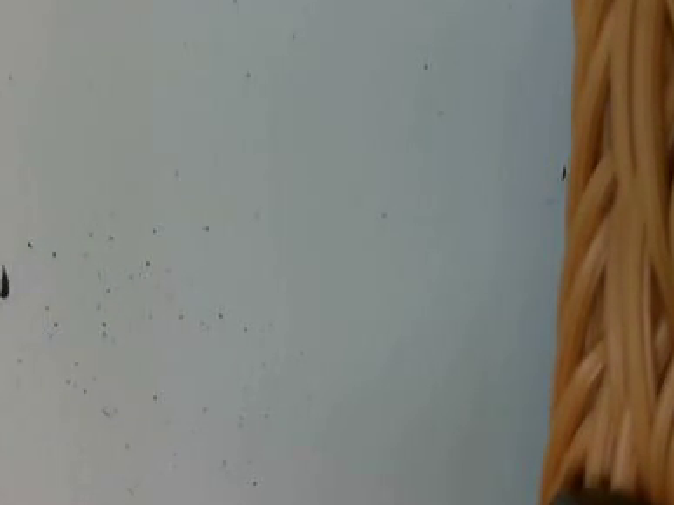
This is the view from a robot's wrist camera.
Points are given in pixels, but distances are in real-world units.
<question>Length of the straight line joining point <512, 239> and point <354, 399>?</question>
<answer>The direct distance between point <512, 239> and point <354, 399> works out to 6.9 centimetres.</answer>
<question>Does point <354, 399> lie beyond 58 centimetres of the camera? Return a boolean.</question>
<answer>false</answer>
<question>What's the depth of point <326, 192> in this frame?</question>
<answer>The camera sees point <326, 192> at a depth of 25.3 centimetres.</answer>
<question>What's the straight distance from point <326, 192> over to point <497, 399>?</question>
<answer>Point <326, 192> and point <497, 399> are 8.4 centimetres apart.</answer>
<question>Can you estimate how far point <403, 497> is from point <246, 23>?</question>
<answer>Taking depth into account, point <246, 23> and point <403, 497> are 12.5 centimetres apart.</answer>
